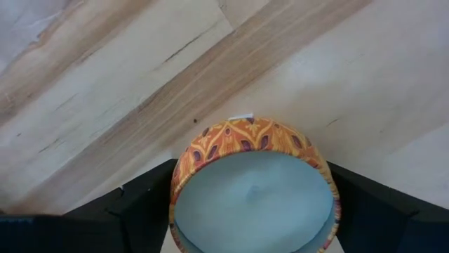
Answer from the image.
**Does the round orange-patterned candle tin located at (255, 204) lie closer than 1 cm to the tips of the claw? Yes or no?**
No.

